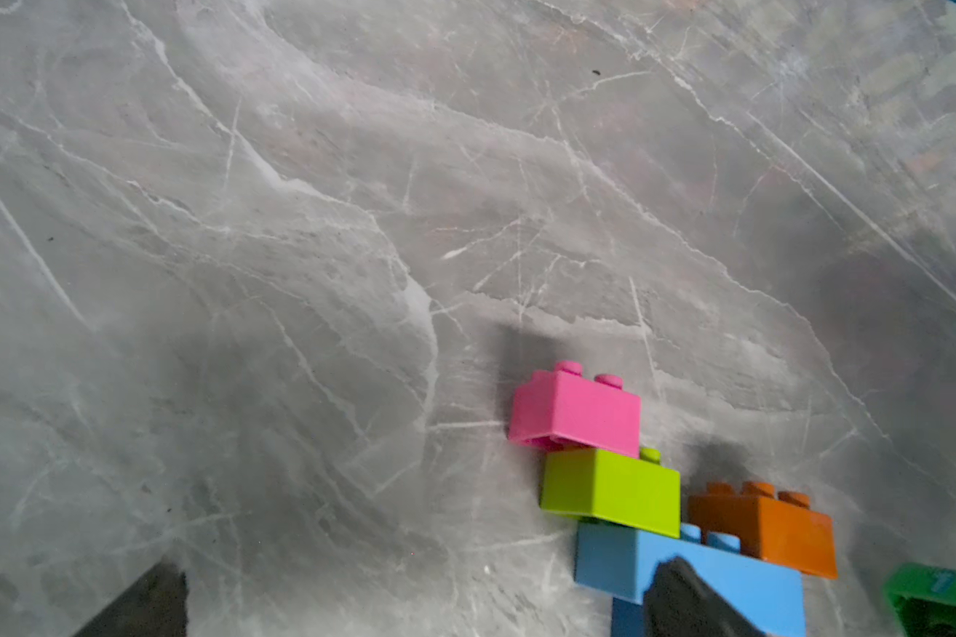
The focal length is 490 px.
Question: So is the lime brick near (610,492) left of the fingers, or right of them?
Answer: right

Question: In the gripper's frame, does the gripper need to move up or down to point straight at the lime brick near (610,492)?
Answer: down

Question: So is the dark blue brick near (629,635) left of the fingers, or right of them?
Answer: right

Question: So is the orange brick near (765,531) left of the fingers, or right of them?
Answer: right

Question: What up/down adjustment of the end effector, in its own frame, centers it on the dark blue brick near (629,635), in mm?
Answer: down: 75 mm

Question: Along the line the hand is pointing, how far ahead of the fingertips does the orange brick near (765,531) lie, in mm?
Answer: approximately 49 mm

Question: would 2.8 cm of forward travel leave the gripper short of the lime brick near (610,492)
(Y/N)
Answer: Y

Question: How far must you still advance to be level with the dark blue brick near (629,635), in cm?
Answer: approximately 3.5 cm

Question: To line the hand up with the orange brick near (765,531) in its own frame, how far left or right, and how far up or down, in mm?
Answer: right: 110 mm; down: 45 mm

